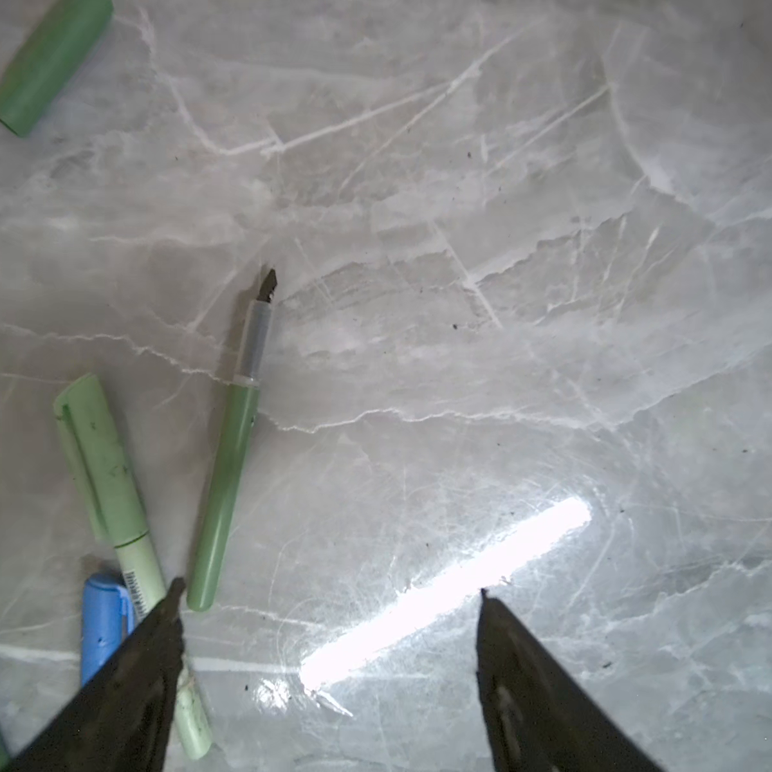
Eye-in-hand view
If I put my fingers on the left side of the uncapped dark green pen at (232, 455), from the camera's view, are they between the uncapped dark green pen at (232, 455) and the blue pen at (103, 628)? yes
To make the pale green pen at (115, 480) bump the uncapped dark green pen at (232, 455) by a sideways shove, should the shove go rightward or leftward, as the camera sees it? rightward
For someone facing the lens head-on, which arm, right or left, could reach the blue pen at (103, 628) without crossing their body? right
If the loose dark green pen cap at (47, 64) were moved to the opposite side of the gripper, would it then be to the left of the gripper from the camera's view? no
